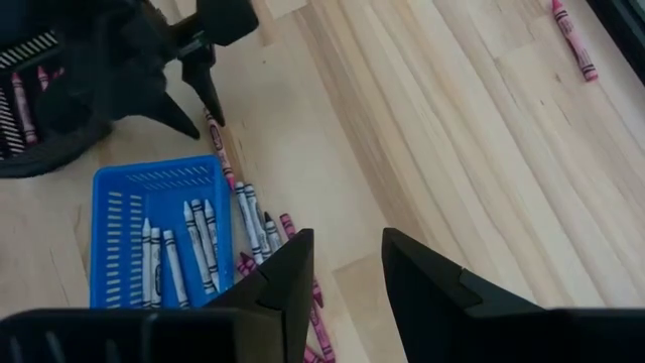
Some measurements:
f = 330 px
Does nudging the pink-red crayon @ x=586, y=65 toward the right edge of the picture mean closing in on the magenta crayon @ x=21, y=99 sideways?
no

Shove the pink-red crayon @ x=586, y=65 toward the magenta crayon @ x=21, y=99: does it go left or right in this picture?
left

